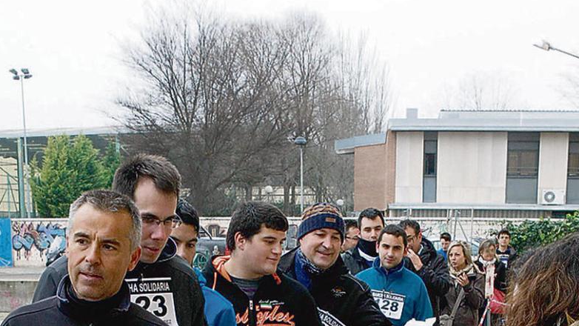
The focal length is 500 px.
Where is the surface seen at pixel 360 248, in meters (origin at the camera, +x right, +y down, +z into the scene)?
(0.76, 0.91, 5.32)

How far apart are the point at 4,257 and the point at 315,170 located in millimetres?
22413

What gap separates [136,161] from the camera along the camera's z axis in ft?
7.47

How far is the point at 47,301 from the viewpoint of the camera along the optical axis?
1693mm

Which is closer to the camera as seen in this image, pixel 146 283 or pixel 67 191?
pixel 146 283

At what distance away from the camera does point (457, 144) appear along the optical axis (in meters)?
28.2

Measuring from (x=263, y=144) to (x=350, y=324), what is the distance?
103ft

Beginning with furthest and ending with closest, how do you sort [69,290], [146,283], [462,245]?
1. [462,245]
2. [146,283]
3. [69,290]

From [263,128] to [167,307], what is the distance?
33.3 meters

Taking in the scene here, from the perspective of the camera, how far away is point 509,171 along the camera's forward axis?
2856cm

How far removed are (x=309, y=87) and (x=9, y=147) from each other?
29345 mm

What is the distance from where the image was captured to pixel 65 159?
33729mm

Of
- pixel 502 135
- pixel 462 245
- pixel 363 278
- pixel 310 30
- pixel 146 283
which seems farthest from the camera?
pixel 310 30

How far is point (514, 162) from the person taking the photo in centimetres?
2860

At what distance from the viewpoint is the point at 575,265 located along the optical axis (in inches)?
68.9

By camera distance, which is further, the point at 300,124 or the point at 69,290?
the point at 300,124

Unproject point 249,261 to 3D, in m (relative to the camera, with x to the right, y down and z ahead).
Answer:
(-0.23, 0.56, 2.80)

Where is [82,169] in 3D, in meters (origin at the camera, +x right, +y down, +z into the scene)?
(-14.28, 0.43, 34.32)

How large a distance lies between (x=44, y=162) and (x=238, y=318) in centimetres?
3537

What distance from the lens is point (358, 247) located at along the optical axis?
5.35 metres

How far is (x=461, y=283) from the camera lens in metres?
6.34

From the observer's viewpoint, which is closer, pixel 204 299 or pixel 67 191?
pixel 204 299

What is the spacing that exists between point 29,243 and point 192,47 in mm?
15600
